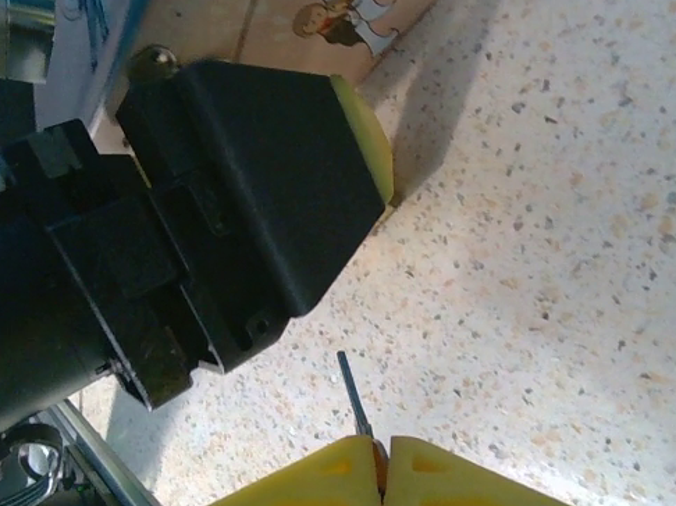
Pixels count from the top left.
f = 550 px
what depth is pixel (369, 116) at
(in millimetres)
147
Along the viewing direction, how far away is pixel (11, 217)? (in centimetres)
11.6
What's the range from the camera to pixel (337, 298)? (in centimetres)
22.2
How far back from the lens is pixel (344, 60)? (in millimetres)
188
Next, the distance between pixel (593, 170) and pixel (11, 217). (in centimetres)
13.6
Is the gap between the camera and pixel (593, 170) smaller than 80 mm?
no
